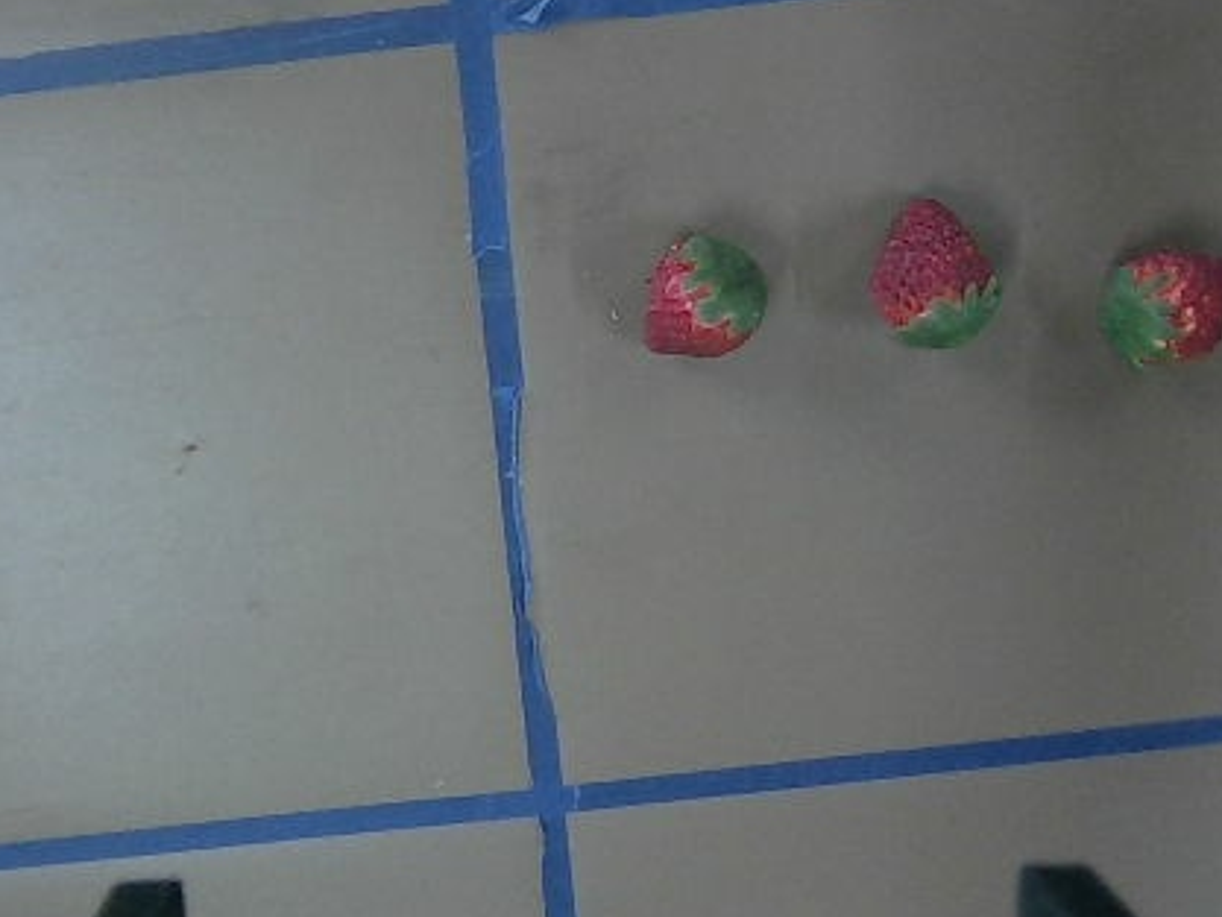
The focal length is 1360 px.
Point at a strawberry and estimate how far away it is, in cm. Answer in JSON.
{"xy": [933, 279], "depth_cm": 35.0}
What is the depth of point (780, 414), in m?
0.39
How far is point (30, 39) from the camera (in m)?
0.36
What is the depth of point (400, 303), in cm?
38.0
